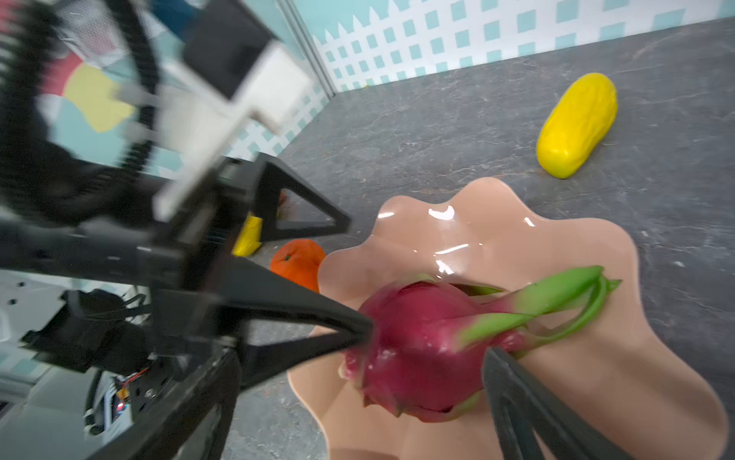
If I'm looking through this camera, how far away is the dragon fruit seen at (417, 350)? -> about 0.158m
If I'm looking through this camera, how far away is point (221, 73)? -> about 0.104m
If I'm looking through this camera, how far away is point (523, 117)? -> about 0.376m
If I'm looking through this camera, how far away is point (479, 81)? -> about 0.491m
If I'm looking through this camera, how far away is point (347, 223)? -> about 0.223m
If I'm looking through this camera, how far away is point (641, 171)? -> about 0.252m
